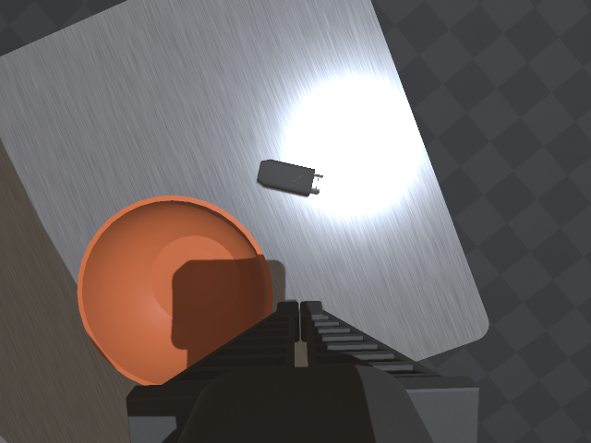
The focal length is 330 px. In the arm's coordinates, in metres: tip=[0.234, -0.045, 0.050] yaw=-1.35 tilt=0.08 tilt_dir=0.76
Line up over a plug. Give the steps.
Plug: at (289, 177)
Where the gripper would land: (303, 273)
Gap right in the image ≈ -0.007 m
Gap up in the image ≈ 0.068 m
Image right, in the arm's axes = (cos(yaw), sin(yaw)) = (cos(-1.35), sin(-1.35)) = (0.219, -0.976)
Image up, in the arm's axes = (-sin(yaw), cos(yaw)) = (0.976, 0.219)
Move = gap right × image right + gap up × image up = -0.007 × (0.219, -0.976) + 0.068 × (0.976, 0.219) = (0.065, 0.022) m
Target = tip + move = (0.234, -0.045) + (0.065, 0.022) = (0.299, -0.023) m
Length of the move = √(0.065² + 0.022²) = 0.069 m
Lined up before moving (within 0.02 m)? 0.069 ≥ 0.02, so no
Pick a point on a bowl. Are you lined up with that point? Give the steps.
Bowl: at (170, 286)
Where the gripper would land: (303, 273)
Gap right in the image ≈ -0.096 m
Gap up in the image ≈ -0.006 m
Image right, in the arm's axes = (cos(yaw), sin(yaw)) = (cos(-1.35), sin(-1.35)) = (0.219, -0.976)
Image up, in the arm's axes = (-sin(yaw), cos(yaw)) = (0.976, 0.219)
Move = gap right × image right + gap up × image up = -0.096 × (0.219, -0.976) + (-0.006) × (0.976, 0.219) = (-0.027, 0.092) m
Target = tip + move = (0.234, -0.045) + (-0.027, 0.092) = (0.207, 0.047) m
Length of the move = √((-0.027)² + 0.092²) = 0.096 m
Lined up (within 0.02 m)? 0.096 ≥ 0.02, so no
